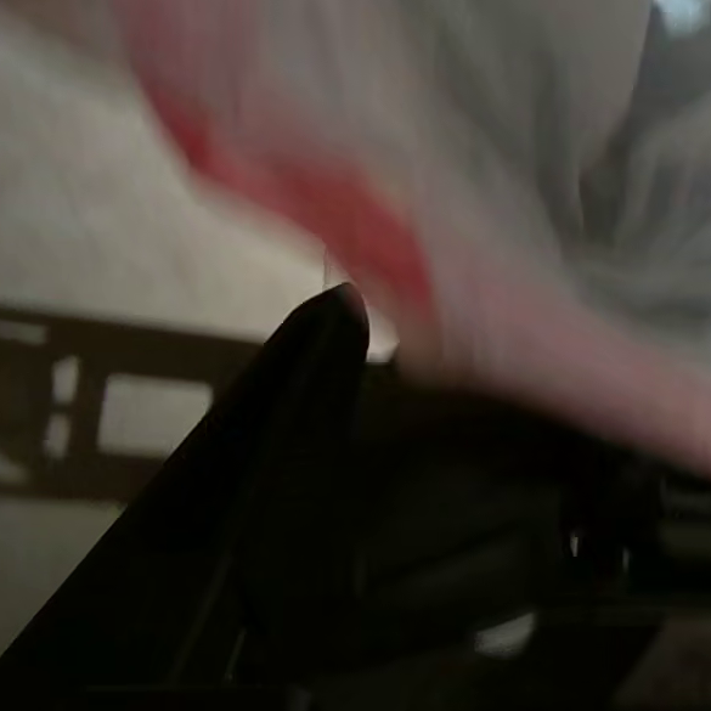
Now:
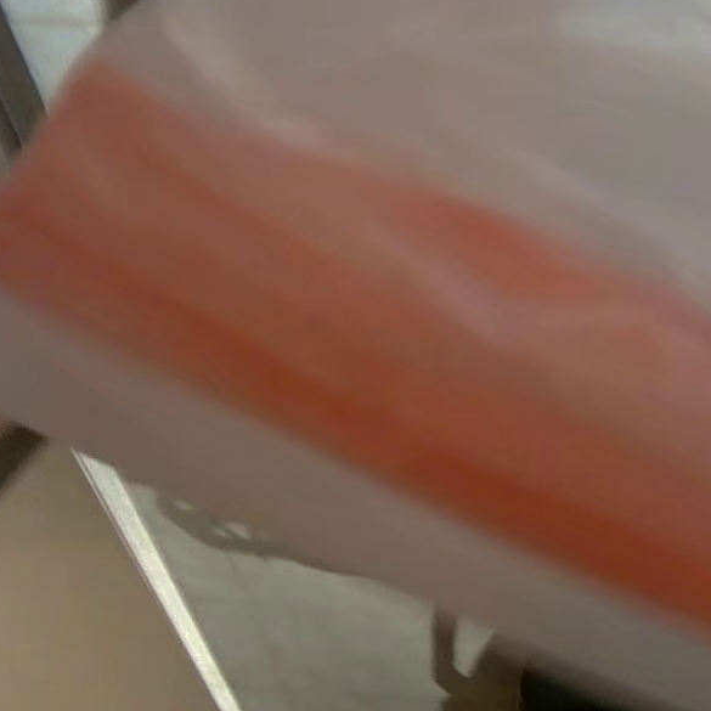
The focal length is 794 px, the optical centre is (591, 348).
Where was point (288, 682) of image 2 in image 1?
out of view
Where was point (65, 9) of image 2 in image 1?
out of view
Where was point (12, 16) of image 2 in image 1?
out of view
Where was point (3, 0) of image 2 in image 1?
out of view
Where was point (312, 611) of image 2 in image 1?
out of view
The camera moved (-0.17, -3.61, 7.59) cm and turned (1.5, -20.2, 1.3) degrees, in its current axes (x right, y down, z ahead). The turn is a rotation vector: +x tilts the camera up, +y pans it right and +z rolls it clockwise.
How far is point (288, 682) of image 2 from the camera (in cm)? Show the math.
Same point in image 1: out of view, so can't triangulate
Estimated depth ≈ 70.5 cm
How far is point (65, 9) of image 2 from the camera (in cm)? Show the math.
Same point in image 1: out of view, so can't triangulate
Estimated depth ≈ 37.7 cm
